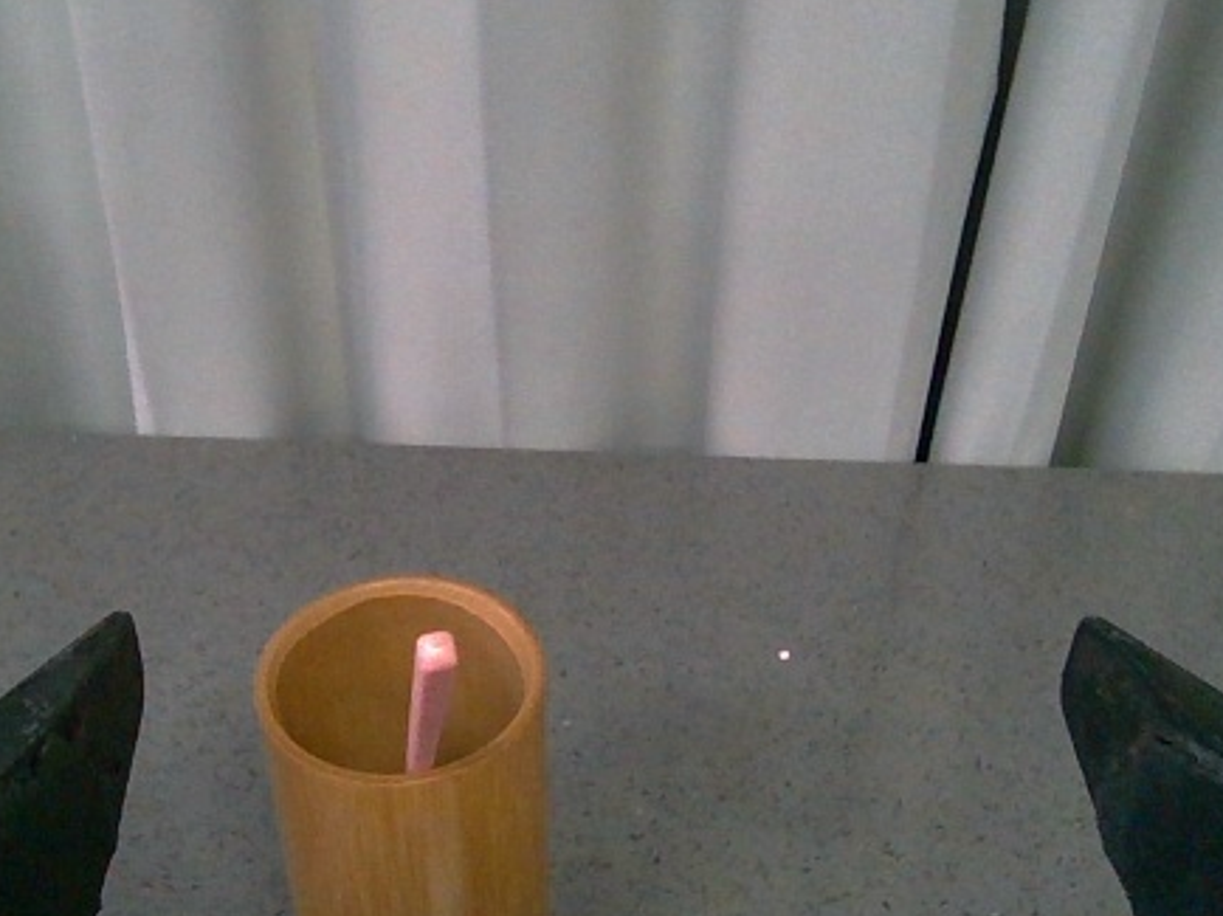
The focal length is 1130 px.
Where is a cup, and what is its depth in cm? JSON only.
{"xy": [415, 872], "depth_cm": 29.4}
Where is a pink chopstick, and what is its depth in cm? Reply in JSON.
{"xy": [435, 655], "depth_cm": 21.1}
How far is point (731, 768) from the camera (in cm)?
44.0
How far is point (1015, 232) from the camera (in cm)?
56.0
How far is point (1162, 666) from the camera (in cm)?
9.0
